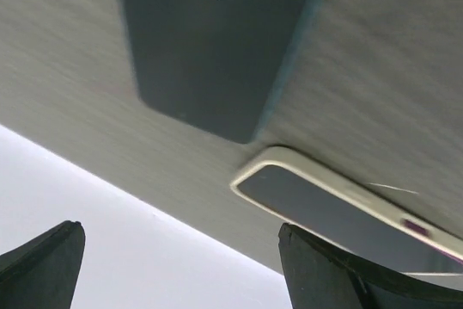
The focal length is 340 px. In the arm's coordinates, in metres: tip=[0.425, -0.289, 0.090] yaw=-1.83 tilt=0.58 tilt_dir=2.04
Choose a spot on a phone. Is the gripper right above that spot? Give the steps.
Phone: at (284, 182)
Where the gripper would land: (238, 110)
Error right in the picture ≈ 0.040 m
Error up in the picture ≈ -0.047 m
Picture right, in the arm's axes = (cos(yaw), sin(yaw)) = (cos(-1.83), sin(-1.83)) = (-0.256, -0.967)
Picture up, in the arm's axes = (-sin(yaw), cos(yaw)) = (0.967, -0.256)
Move = error right * picture right + error up * picture up = 0.040 * (-0.256, -0.967) + (-0.047) * (0.967, -0.256) = (-0.056, -0.027) m
New position = tip + move = (0.425, -0.289) + (-0.056, -0.027) = (0.369, -0.316) m
Distance to move = sqrt((-0.056)^2 + (-0.027)^2) = 0.062 m
Lined up (within 0.02 m)? 0.062 >= 0.02, so no
